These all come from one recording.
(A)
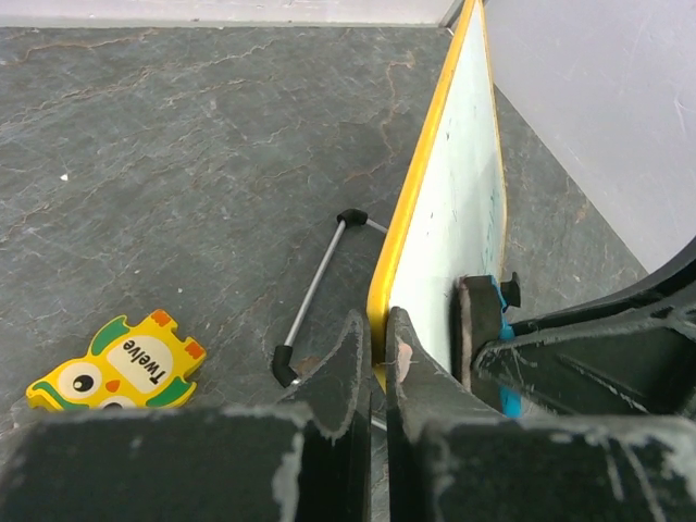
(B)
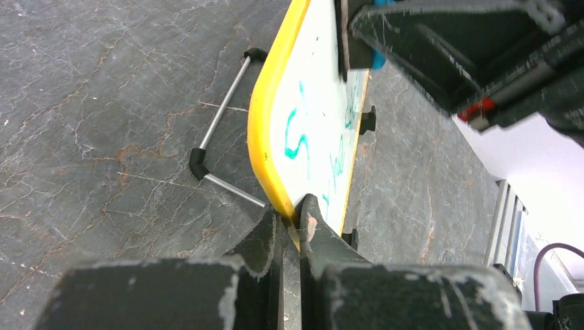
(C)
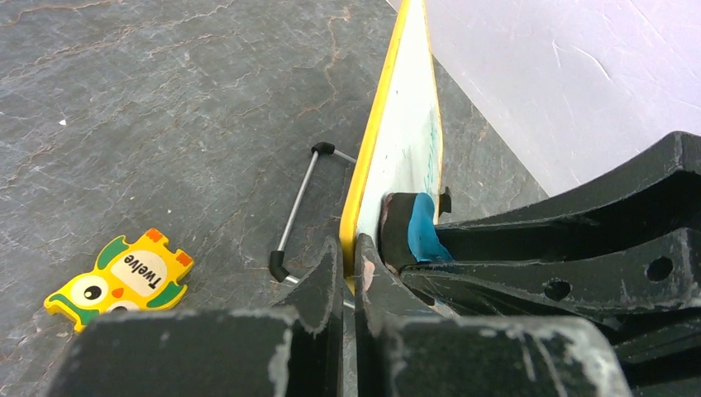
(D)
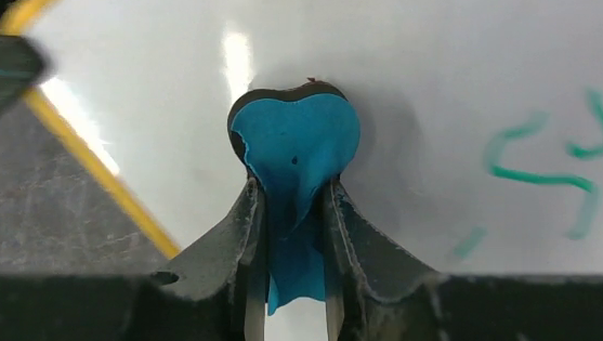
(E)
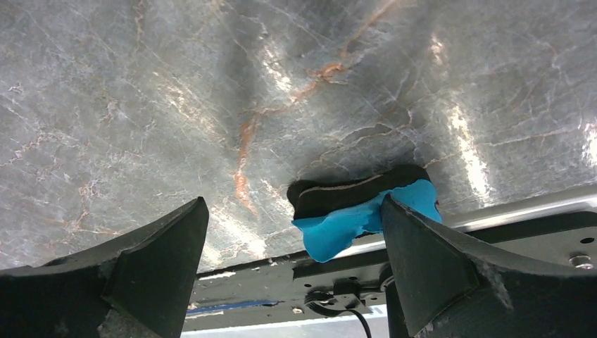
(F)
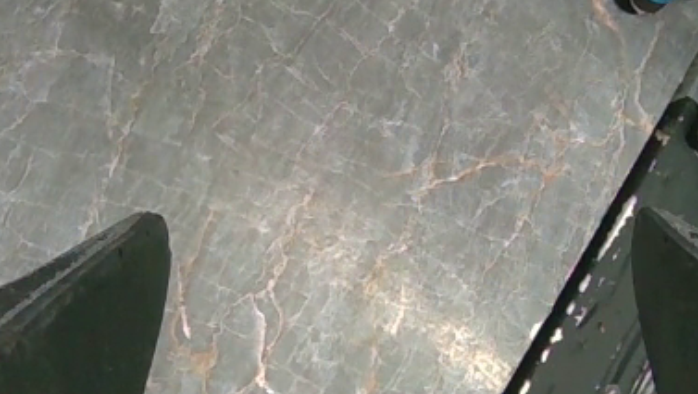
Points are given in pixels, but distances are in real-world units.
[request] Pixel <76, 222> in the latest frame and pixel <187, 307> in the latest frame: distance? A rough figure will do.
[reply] 6 cm
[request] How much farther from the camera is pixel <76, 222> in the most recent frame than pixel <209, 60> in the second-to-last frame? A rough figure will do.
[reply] 23 cm
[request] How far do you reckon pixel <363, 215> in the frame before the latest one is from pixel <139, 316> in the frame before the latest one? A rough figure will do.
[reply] 10 cm
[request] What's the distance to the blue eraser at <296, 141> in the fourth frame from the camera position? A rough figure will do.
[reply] 13 cm
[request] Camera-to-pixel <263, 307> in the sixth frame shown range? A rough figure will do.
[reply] 38 cm
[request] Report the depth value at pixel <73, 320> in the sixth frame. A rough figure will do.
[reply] 11 cm
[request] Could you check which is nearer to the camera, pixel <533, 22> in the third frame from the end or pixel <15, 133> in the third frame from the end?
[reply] pixel <533, 22> in the third frame from the end
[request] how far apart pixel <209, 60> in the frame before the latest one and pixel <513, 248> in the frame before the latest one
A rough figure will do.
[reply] 20 cm
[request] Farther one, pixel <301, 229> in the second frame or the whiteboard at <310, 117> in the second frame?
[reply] the whiteboard at <310, 117> in the second frame
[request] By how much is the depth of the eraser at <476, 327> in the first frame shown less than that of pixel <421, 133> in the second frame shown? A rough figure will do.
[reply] 25 cm
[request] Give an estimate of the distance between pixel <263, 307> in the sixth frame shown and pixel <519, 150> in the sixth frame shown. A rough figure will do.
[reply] 16 cm
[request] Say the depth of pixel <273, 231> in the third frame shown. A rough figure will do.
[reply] 30 cm
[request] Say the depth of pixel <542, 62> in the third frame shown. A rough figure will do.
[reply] 56 cm
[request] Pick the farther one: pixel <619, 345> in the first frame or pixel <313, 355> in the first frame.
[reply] pixel <313, 355> in the first frame
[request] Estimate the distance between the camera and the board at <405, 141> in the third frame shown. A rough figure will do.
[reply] 23 cm
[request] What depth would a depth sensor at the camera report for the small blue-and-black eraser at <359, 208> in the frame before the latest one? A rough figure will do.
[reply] 15 cm
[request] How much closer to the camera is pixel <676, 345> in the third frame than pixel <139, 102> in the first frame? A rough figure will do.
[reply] 24 cm
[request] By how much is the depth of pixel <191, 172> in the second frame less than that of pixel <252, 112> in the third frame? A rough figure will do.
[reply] 11 cm
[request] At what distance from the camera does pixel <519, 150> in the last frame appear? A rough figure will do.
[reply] 43 cm
